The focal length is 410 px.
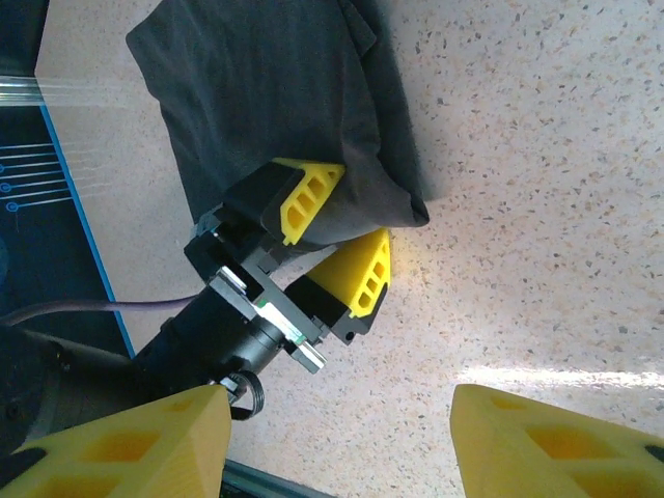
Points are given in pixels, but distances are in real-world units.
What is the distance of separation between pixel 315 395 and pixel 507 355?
0.644ft

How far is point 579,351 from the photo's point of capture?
0.202 meters

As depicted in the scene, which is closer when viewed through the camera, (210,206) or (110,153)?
(210,206)

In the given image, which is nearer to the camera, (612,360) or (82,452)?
(82,452)

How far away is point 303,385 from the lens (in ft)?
1.253

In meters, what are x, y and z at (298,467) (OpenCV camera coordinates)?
(-0.038, 0.228, 0.430)

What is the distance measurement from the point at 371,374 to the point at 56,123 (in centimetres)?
73.3

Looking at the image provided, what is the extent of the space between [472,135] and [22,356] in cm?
21.6

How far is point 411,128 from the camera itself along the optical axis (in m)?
0.234

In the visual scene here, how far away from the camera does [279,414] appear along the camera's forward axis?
1.404ft

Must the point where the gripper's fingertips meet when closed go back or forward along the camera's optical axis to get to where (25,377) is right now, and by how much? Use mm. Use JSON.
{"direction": "forward", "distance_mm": 42}

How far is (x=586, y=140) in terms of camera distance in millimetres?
177

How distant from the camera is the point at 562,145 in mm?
184

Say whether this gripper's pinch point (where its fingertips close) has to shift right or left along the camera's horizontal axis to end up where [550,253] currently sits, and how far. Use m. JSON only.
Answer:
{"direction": "right", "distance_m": 0.106}

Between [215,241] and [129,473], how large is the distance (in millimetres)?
150

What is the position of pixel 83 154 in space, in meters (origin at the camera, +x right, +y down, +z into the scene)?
(-0.405, -0.161, 0.652)

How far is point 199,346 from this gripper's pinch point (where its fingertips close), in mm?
130

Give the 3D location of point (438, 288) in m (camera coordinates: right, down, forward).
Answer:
(0.064, 0.022, 0.250)

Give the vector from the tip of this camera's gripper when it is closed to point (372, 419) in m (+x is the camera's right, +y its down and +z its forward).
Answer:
(0.030, 0.099, 0.232)

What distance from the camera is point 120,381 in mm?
173

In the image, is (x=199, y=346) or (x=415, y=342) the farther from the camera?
(x=415, y=342)

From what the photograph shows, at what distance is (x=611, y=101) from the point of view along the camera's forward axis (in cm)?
16.8

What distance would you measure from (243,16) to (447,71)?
14.3 centimetres

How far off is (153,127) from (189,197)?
0.156 meters

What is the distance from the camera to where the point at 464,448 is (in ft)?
0.280

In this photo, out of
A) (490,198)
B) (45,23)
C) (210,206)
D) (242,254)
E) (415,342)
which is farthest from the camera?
(45,23)

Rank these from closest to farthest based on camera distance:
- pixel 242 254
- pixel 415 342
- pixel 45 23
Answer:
1. pixel 242 254
2. pixel 415 342
3. pixel 45 23
